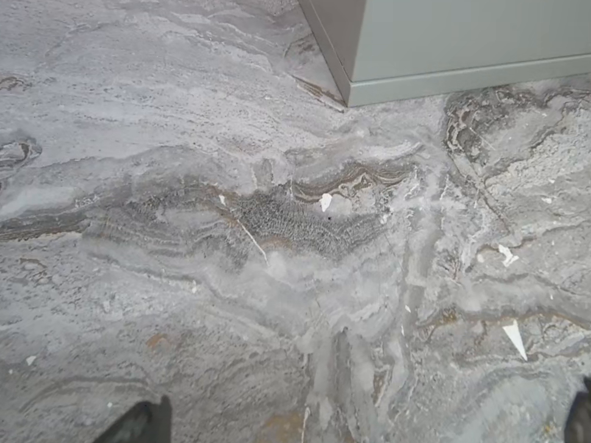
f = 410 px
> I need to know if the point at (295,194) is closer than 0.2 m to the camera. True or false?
False
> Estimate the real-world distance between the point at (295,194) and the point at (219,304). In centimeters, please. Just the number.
7.6
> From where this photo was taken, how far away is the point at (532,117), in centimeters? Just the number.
30.7
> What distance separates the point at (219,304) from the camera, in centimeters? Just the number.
22.4
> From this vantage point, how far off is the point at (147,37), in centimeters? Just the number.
33.0
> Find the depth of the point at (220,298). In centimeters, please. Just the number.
22.6
